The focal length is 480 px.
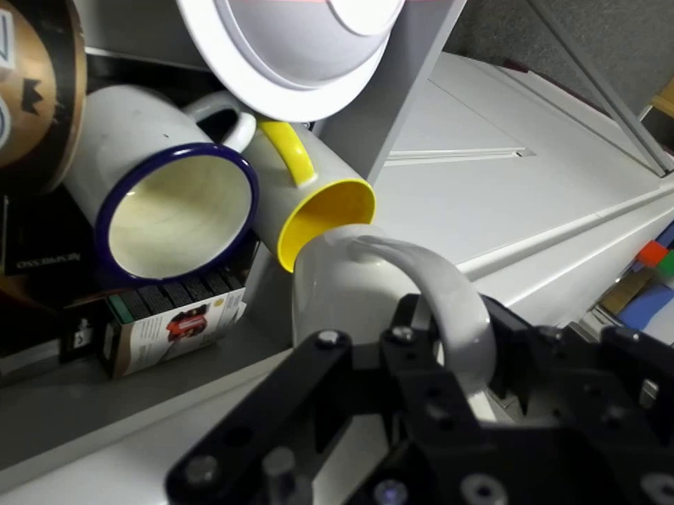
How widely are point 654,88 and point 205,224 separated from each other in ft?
14.58

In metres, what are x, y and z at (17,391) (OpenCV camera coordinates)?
(-0.246, 0.108, 0.378)

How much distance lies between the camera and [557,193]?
769 mm

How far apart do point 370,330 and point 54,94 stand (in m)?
0.14

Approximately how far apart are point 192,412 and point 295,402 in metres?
0.15

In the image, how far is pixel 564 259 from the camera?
561mm

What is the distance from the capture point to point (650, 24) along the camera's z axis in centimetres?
273.4

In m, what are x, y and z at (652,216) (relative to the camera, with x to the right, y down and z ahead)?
(0.594, -0.068, 0.889)

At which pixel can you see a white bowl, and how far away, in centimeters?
(286, 49), 24.4 centimeters

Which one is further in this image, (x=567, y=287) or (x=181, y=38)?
(x=567, y=287)

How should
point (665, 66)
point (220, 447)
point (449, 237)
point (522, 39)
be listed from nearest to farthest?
1. point (220, 447)
2. point (449, 237)
3. point (522, 39)
4. point (665, 66)

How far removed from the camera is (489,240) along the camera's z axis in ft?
1.72

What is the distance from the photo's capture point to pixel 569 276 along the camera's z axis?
0.57 metres

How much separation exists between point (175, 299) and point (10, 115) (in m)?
0.24

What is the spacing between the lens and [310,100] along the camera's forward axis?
0.29 meters

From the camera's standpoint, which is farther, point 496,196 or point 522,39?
point 522,39

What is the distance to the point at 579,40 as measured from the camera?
2.28 metres

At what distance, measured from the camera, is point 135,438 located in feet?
0.70
